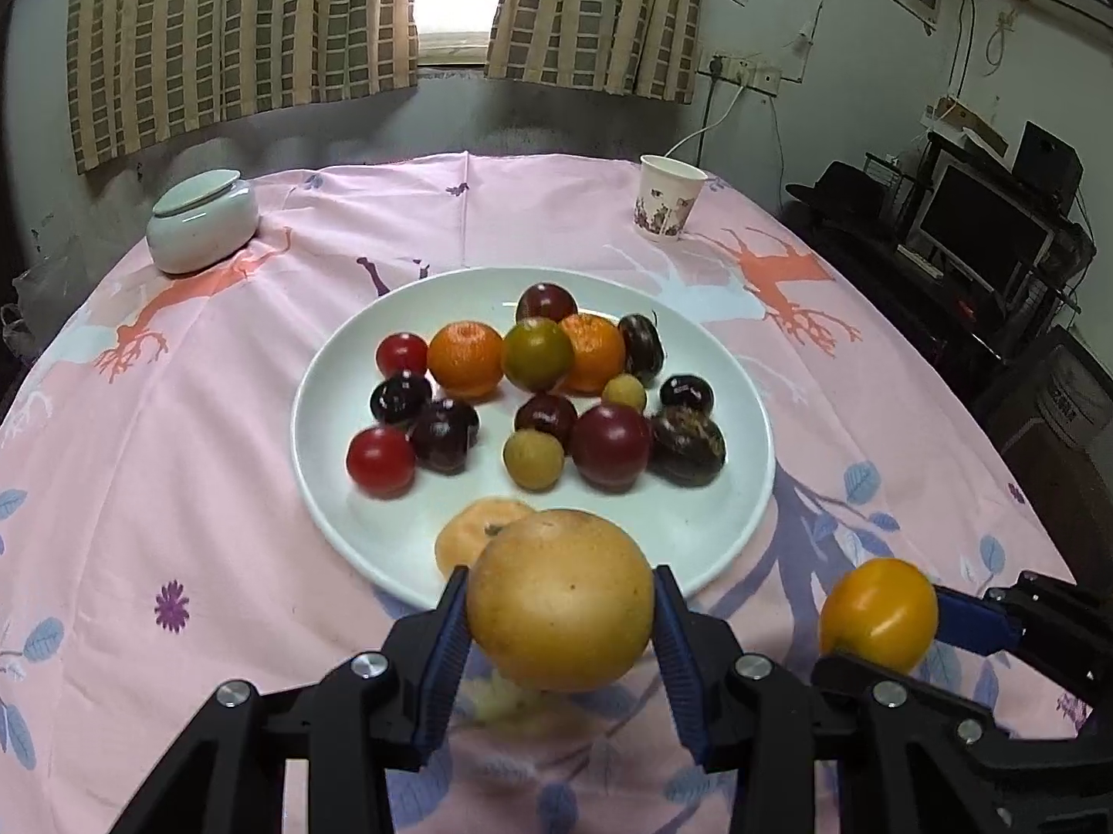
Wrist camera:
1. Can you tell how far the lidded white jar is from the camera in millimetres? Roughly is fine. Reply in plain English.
Somewhere near 332 millimetres.
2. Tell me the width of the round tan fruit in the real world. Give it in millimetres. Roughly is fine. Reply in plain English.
Looks like 43 millimetres.
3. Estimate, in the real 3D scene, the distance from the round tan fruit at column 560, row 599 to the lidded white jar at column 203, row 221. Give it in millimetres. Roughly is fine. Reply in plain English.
It comes to 505 millimetres.
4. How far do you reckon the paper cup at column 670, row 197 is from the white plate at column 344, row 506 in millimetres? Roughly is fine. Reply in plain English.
Somewhere around 415 millimetres.
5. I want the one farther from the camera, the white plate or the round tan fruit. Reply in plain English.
That would be the white plate.
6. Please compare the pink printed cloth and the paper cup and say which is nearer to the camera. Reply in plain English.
It looks like the pink printed cloth is nearer.
